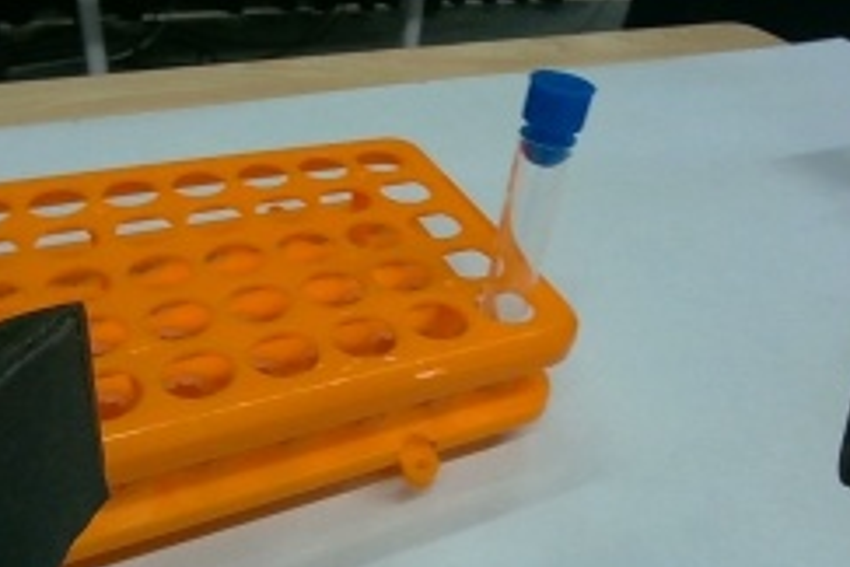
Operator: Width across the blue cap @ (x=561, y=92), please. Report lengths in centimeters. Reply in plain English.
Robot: Around 1.4 centimeters across.
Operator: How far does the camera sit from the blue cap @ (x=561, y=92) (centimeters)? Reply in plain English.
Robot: I'd estimate 18.0 centimeters.
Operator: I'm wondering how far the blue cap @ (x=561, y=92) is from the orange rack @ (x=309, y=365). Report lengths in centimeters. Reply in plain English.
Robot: The distance is about 9.3 centimeters.
